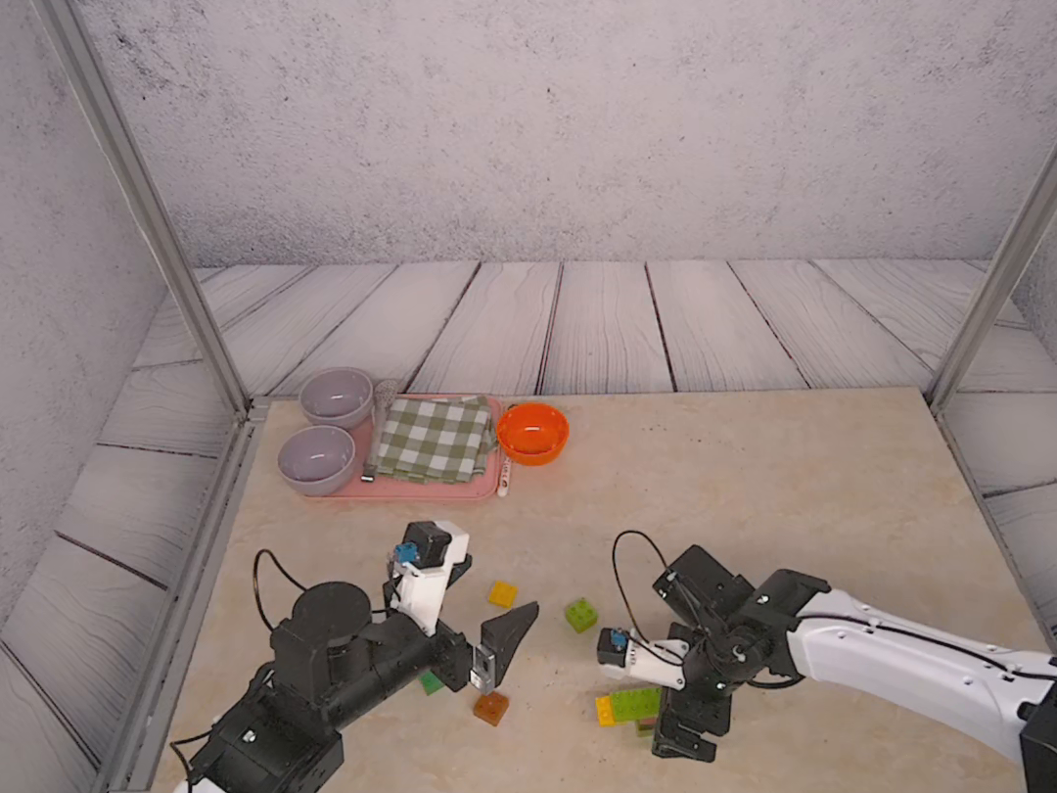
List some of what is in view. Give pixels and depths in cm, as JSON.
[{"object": "green checkered cloth", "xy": [446, 439], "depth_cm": 116.6}, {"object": "orange bowl", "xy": [536, 434], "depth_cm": 114.4}, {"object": "pink tray", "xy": [367, 484], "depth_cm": 111.4}]
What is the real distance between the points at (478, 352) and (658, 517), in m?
0.398
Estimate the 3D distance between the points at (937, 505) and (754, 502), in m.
0.271
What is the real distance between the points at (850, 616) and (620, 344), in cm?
70.2
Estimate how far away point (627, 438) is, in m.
1.185
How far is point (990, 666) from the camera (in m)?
0.490
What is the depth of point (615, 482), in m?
1.128
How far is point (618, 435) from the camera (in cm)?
119.1
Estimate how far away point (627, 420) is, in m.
1.215
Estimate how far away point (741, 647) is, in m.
0.621
